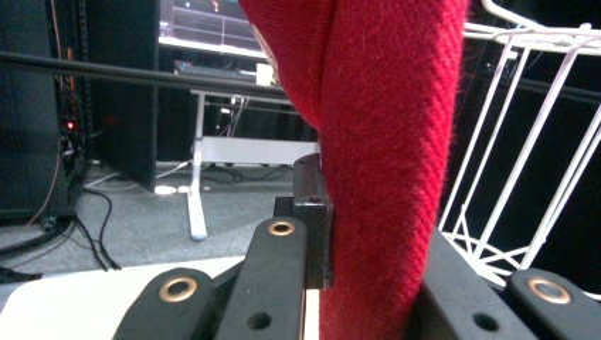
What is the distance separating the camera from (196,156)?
5.211 ft

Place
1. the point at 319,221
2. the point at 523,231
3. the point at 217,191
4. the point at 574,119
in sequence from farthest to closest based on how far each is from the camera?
1. the point at 217,191
2. the point at 523,231
3. the point at 574,119
4. the point at 319,221

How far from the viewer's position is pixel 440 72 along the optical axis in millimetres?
53

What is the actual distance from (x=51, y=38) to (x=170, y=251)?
3.024ft

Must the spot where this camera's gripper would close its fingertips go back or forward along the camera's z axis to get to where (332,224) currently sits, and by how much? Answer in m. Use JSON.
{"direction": "back", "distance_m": 0.033}

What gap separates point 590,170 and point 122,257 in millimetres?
1784

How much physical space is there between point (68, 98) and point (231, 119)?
79.6cm

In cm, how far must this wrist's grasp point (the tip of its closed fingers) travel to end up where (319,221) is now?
3.4

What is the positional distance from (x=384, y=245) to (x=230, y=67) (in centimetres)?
158.6

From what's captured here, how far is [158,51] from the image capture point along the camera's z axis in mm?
1278

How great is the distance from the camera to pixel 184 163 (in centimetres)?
181.5

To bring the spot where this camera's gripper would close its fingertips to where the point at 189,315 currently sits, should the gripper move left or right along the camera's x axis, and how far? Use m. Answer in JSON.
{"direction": "left", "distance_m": 0.029}

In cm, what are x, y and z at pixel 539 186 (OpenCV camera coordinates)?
(97.9, 6.6, 125.1)

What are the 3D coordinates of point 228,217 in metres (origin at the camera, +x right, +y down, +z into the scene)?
(-0.385, 0.253, 1.652)

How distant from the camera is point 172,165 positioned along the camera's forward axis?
197.2cm

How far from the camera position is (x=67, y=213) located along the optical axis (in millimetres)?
1315

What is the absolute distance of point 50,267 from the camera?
1.144 metres

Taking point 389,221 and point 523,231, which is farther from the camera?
point 523,231

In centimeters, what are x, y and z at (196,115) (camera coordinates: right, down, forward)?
(-51.8, -27.2, 152.5)

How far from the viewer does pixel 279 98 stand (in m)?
1.058

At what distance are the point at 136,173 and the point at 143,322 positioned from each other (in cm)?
174.7

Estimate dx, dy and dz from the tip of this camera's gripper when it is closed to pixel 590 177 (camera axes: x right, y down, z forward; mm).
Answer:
(1003, 19, 955)

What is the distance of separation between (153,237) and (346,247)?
59.45 inches

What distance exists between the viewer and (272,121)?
1.894 m

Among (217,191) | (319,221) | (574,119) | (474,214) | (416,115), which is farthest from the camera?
(217,191)

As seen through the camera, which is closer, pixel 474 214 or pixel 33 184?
pixel 33 184

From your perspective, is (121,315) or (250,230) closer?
(121,315)
